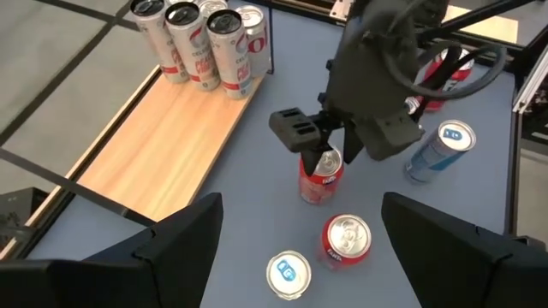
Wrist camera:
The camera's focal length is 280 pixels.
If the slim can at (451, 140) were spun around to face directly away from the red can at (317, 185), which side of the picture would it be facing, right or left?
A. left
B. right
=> B
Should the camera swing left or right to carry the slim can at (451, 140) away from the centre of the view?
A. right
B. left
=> B
